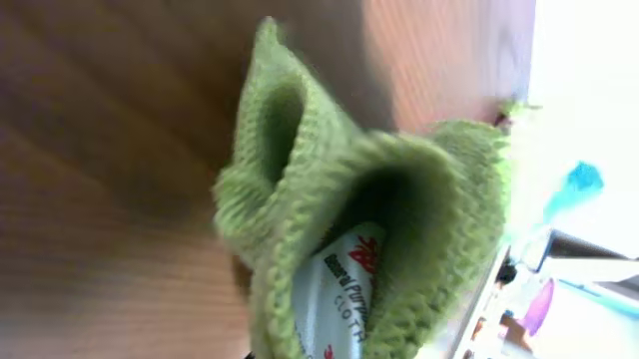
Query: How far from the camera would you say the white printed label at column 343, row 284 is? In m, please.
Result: Looks like 0.076 metres.
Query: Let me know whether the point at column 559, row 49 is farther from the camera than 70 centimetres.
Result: no
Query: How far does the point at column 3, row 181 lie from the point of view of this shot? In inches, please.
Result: About 2.6 inches from the camera.
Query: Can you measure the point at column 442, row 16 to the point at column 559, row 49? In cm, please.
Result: Straight line: 37.1 centimetres.
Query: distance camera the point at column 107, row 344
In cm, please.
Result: It's roughly 9.7 centimetres from the lens.
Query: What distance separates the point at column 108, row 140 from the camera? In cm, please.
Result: 8.0 centimetres.
